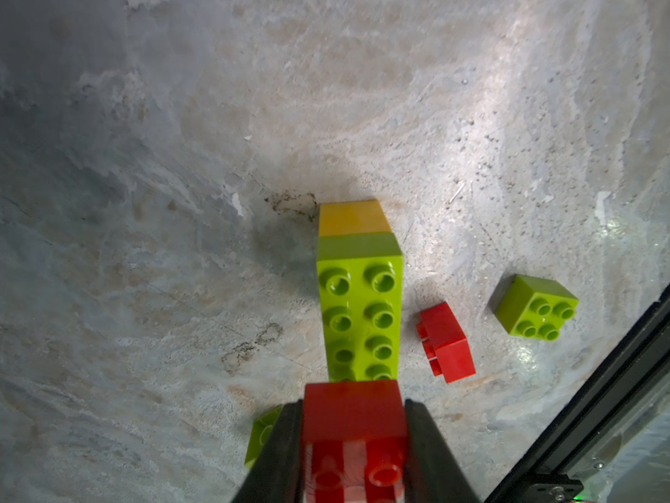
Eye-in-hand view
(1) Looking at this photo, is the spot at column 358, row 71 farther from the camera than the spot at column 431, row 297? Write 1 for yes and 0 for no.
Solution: 0
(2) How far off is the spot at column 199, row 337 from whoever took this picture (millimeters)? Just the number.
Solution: 190
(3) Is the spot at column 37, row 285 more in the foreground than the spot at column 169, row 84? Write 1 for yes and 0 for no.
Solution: 0
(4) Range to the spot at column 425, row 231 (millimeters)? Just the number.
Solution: 159
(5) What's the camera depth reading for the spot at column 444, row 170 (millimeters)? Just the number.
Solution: 143
